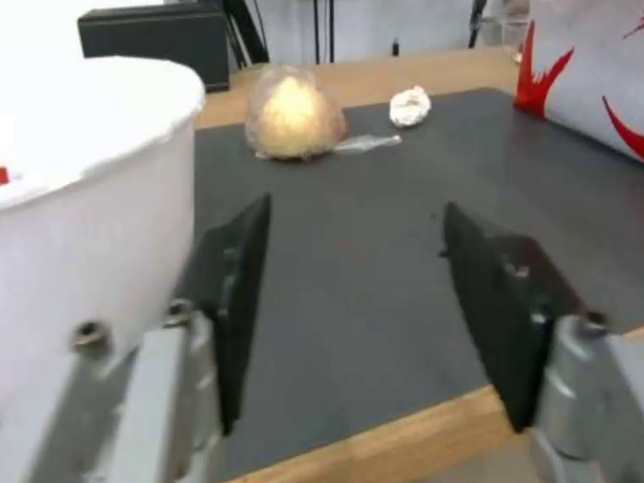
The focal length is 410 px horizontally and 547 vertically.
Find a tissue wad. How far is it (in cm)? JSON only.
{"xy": [410, 105], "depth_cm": 49.0}
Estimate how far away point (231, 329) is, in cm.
8.8
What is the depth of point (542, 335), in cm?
8.3
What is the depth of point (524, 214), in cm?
32.2
